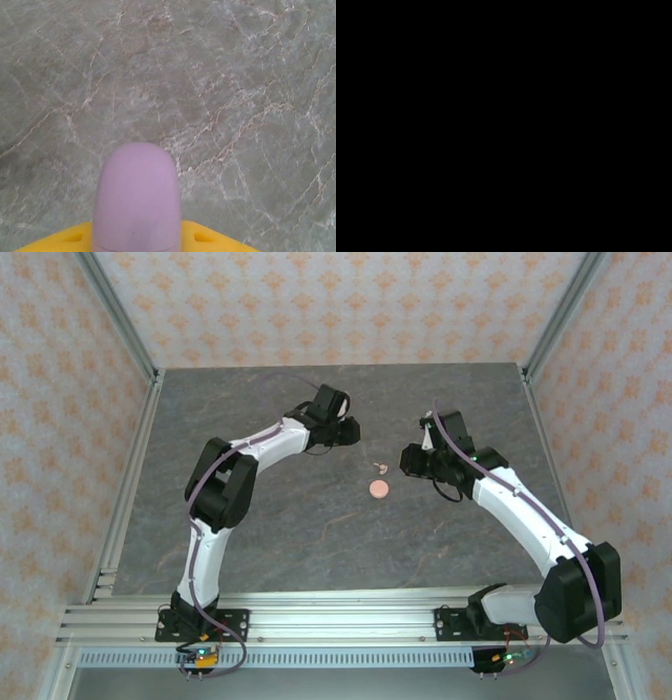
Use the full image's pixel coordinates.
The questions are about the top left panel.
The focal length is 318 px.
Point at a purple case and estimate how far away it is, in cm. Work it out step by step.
Pixel: (137, 203)
Edge pixels: (92, 228), (181, 228)
Size in pixels = 181 − 92 = 89 px
True size ≈ 2.0 cm
Depth = focal length × true size ÷ size in pixels = 318 × 2.0 ÷ 89 = 7.1 cm
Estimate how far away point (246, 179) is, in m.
0.191
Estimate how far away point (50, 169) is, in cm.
14.3
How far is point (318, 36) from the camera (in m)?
0.238
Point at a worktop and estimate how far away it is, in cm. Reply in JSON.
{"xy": [242, 49], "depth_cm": 20.2}
